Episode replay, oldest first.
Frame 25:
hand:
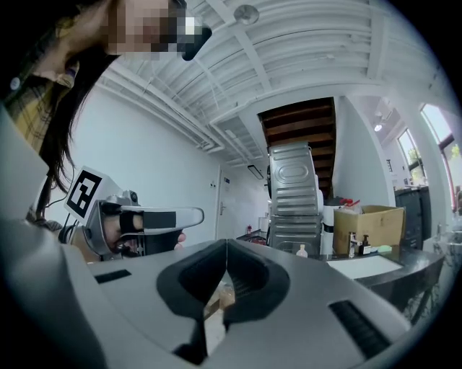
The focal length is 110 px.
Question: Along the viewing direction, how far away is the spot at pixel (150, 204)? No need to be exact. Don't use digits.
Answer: four feet

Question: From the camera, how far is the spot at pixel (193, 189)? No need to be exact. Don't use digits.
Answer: seven feet

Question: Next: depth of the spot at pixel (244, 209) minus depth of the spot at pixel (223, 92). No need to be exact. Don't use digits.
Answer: eight feet

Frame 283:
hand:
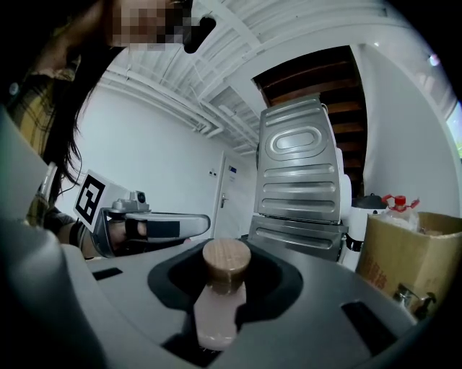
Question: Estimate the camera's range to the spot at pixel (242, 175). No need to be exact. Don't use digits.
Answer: nine feet

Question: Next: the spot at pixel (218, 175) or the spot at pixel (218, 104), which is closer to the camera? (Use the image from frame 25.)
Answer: the spot at pixel (218, 104)

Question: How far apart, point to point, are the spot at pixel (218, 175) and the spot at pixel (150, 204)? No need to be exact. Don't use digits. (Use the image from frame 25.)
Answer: six feet

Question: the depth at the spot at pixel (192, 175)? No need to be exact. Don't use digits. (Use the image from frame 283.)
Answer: six feet

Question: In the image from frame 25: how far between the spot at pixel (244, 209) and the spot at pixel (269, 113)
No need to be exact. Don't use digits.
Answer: ten feet

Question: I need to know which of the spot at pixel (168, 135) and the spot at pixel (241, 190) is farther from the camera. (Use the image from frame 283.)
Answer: the spot at pixel (241, 190)

